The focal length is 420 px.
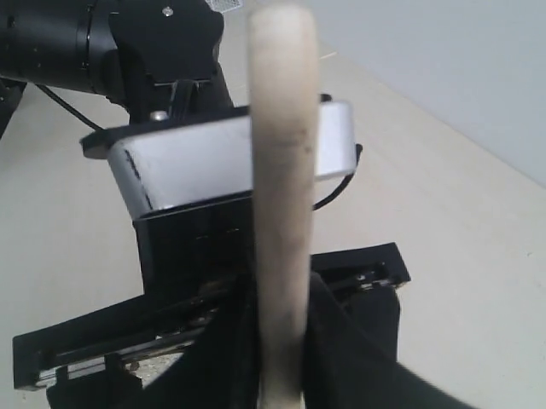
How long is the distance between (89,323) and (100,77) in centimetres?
13.8

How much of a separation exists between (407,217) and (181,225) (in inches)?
13.71

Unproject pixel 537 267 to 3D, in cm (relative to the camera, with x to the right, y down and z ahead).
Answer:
(23.2, 6.9, 37.1)

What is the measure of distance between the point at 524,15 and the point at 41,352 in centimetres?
44.5

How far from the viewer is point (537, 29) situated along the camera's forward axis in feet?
1.238

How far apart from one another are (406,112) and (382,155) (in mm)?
108

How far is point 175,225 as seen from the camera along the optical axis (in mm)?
149

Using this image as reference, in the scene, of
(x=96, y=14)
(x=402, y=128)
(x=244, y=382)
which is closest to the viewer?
(x=244, y=382)

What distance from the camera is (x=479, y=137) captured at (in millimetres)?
509

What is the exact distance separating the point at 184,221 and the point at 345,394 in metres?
0.097

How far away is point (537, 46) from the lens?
1.258 feet

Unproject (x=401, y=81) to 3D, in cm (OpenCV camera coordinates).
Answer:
(19.3, -16.0, 63.1)

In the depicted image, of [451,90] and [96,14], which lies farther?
[451,90]

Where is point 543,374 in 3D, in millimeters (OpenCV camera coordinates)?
(194, 133, 302)

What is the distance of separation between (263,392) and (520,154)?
45.3cm

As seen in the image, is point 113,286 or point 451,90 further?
point 451,90

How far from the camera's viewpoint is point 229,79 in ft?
2.741

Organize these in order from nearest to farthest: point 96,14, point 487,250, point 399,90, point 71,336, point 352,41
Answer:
point 71,336, point 96,14, point 487,250, point 399,90, point 352,41

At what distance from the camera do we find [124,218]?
561 mm

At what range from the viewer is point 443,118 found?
1.855ft

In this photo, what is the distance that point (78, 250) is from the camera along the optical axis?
20.94 inches

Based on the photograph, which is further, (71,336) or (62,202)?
(62,202)

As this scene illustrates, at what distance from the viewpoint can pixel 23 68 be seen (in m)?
0.220
